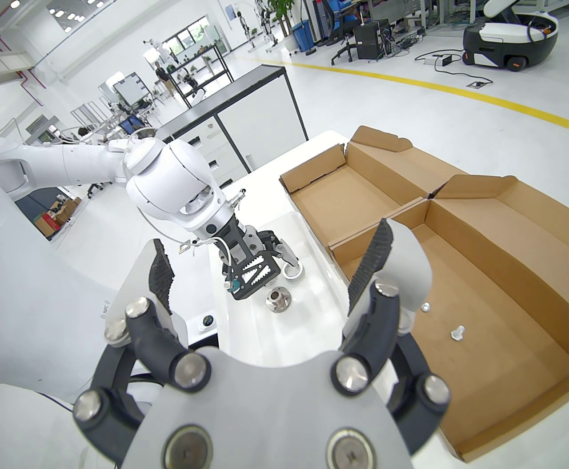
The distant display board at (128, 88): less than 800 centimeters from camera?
yes
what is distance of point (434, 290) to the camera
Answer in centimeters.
35.1 centimeters
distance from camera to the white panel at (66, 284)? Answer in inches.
14.5 inches
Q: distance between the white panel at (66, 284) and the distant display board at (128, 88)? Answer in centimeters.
559.9 centimeters
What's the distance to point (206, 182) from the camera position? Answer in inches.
11.7 inches
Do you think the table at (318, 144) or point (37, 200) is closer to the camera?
the table at (318, 144)
